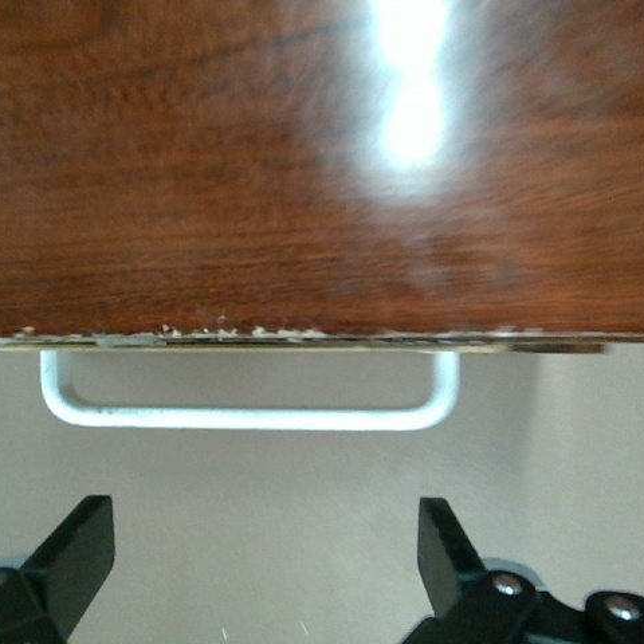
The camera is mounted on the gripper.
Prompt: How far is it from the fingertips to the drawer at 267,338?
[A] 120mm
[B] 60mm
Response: [B]

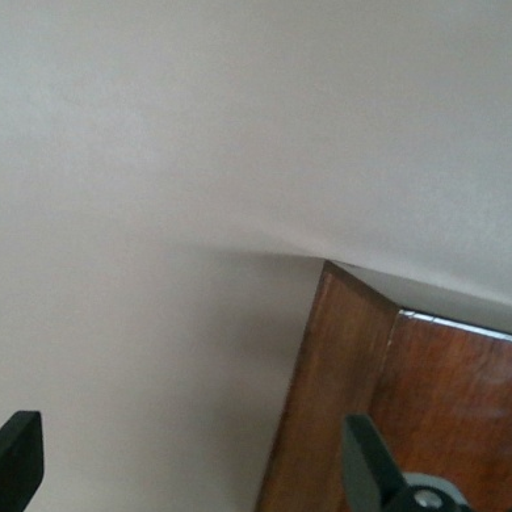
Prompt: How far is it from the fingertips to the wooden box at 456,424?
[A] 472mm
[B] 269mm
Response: [B]

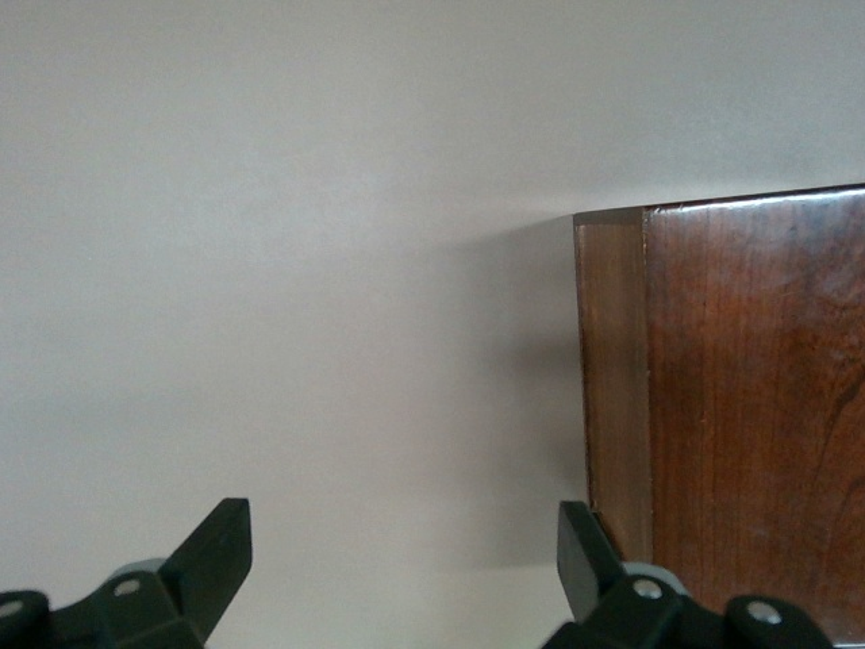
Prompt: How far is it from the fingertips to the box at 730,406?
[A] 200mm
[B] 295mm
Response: [B]

